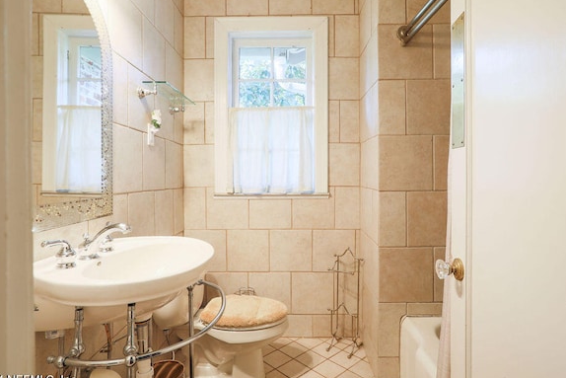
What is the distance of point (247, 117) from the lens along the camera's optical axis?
82.9 inches

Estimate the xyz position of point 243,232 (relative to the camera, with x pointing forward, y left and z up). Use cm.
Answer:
(213, 29, -31)

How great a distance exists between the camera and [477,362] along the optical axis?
2.16 feet

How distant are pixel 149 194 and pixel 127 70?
0.62 metres

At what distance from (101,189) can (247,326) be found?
0.94 metres

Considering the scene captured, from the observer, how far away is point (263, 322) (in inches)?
59.7

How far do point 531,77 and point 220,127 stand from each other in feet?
6.10

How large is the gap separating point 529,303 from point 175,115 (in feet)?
6.47

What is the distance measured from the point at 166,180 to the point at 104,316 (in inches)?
41.9

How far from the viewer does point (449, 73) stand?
1.60 meters

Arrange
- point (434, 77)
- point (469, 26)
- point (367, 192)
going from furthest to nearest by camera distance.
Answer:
point (367, 192), point (434, 77), point (469, 26)

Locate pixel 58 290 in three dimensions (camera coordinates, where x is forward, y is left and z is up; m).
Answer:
(0.70, 0.53, -0.24)

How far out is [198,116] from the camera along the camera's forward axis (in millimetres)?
2121

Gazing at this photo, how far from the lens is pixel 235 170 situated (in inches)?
83.0

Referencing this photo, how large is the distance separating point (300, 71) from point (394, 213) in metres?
1.26

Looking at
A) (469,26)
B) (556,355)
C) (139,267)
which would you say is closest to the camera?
(556,355)

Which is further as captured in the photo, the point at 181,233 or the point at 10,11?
the point at 181,233

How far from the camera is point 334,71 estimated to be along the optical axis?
2.10 m

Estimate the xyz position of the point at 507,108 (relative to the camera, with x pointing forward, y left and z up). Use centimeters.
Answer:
(56, -42, 15)

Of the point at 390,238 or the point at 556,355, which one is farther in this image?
the point at 390,238

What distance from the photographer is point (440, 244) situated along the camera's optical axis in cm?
163

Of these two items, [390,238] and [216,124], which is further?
[216,124]

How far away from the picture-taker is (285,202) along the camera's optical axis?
2.12 m
